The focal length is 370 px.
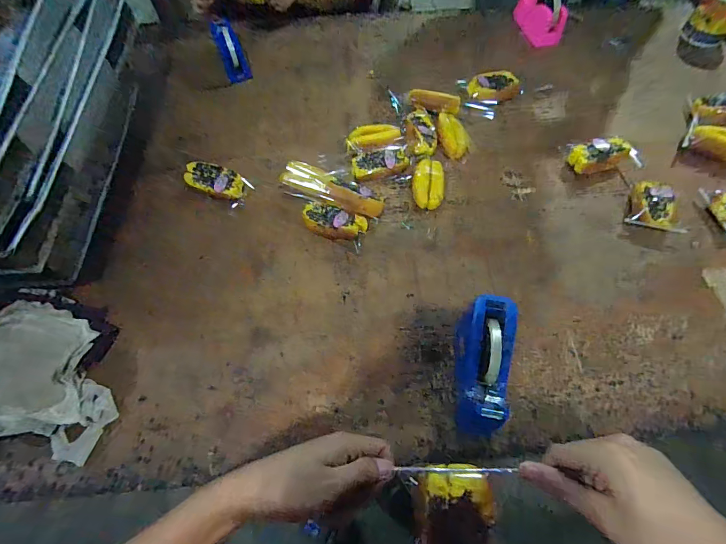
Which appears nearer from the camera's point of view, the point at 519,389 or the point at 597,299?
the point at 519,389

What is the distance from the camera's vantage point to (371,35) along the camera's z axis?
3.465ft

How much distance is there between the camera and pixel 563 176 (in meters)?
0.795

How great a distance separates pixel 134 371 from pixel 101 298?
0.524 feet

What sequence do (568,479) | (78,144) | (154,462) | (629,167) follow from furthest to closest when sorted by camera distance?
(629,167) > (78,144) > (154,462) > (568,479)

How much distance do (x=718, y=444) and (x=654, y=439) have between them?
0.314 feet

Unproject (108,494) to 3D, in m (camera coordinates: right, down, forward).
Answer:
(-0.391, 0.342, 0.566)

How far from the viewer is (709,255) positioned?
700 mm

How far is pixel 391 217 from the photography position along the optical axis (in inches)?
29.96

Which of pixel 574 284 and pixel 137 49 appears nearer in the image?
pixel 574 284

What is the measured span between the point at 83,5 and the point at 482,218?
835mm

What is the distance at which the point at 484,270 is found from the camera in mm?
715

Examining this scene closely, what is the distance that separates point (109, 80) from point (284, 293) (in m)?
0.543

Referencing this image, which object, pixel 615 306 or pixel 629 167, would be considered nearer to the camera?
pixel 615 306

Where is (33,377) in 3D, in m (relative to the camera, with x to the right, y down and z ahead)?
(-0.530, 0.169, 0.597)

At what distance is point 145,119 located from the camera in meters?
0.885

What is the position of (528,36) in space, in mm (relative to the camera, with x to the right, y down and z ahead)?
(446, -633, 995)

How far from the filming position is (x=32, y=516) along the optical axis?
563mm

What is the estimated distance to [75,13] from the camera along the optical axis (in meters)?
0.646

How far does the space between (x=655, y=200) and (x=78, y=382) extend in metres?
1.101

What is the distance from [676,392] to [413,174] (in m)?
0.609

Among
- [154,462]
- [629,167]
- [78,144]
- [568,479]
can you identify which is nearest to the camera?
[568,479]

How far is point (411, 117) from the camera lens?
2.779 ft
